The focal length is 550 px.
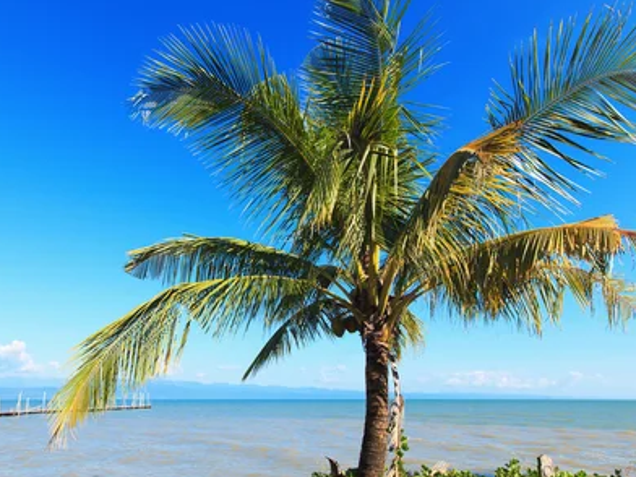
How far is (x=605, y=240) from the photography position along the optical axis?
581 centimetres

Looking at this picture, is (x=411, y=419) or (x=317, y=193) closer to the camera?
(x=317, y=193)

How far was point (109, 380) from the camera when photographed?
5604 mm

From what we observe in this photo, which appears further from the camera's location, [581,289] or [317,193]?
[581,289]

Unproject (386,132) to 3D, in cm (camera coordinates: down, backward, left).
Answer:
(-134, -716, -86)

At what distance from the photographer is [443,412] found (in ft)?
237

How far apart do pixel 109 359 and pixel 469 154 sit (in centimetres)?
420

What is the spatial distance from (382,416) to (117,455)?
1951cm

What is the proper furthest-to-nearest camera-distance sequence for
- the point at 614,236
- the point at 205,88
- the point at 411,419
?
the point at 411,419, the point at 205,88, the point at 614,236

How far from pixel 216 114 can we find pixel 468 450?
22861 mm

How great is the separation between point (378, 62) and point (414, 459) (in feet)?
59.0

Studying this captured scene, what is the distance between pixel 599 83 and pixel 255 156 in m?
3.92

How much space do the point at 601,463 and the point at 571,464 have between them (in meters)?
1.53

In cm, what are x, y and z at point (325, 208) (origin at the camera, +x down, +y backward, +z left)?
(-34, -635, -7)

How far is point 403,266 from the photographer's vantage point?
734cm

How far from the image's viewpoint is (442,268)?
22.3 ft

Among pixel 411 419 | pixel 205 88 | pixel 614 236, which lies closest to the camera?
pixel 614 236

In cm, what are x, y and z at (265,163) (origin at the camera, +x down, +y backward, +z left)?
(-100, -731, 71)

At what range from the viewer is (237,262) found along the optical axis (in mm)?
7822

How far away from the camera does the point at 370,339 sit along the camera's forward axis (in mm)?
7328

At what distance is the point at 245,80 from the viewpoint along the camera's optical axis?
22.5 feet

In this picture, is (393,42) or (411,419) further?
(411,419)

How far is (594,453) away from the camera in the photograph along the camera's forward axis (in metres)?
25.1
